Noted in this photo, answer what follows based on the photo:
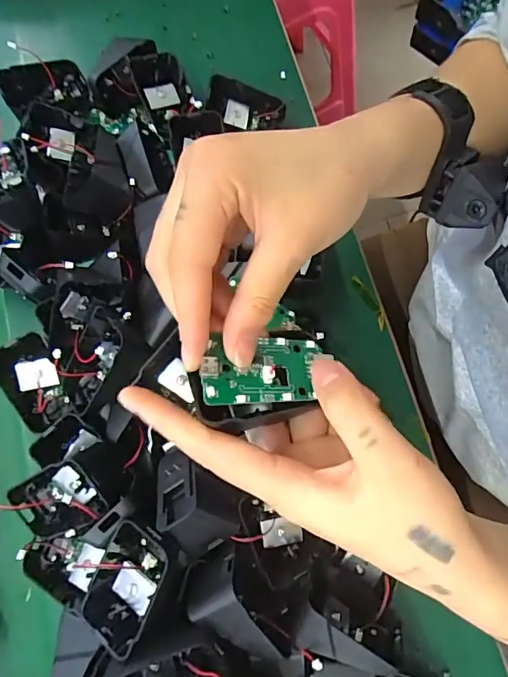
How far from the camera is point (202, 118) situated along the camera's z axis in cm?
37.5

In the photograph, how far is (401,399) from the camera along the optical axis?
0.41m

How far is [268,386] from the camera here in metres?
0.21

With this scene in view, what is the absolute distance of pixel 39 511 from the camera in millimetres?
332

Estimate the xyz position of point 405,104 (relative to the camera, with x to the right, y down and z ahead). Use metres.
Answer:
(0.083, -0.127, 0.248)

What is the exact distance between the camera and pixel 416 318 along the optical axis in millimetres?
456

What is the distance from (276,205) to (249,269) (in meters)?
0.03

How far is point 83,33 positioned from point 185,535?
1.556 feet

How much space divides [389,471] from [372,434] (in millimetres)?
15

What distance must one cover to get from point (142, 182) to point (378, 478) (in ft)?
0.97

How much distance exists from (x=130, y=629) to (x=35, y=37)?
53.3cm

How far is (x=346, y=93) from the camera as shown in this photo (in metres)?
1.05

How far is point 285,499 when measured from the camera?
19.8cm

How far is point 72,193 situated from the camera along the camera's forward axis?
1.214 ft

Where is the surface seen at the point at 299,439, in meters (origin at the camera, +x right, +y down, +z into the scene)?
(0.025, 0.051, 0.240)

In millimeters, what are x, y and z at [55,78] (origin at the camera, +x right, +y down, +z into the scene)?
(-171, -228, 419)

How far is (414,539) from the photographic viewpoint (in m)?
0.18

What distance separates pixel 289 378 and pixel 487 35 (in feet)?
0.90
